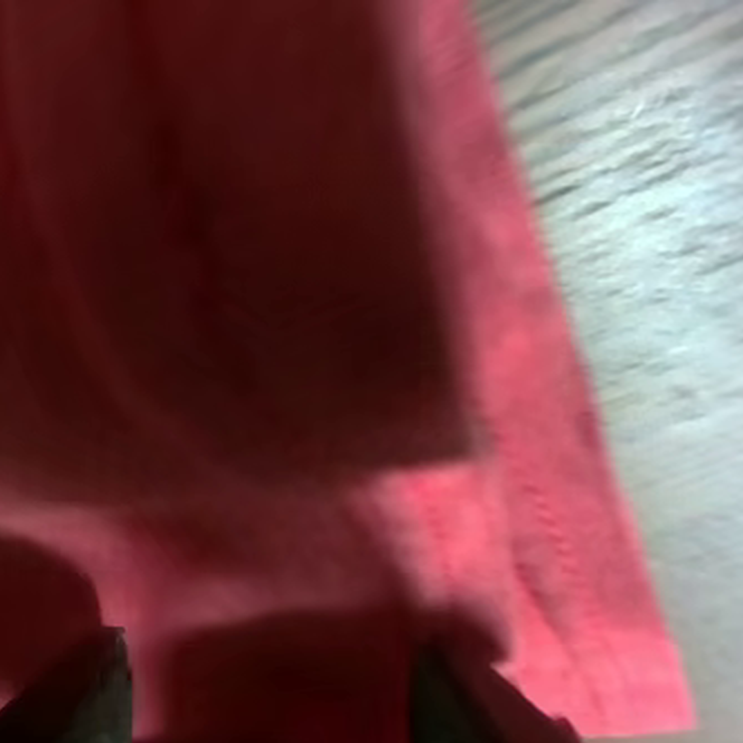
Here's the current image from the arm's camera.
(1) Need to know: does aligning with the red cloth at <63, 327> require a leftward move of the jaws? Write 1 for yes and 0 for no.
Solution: 1
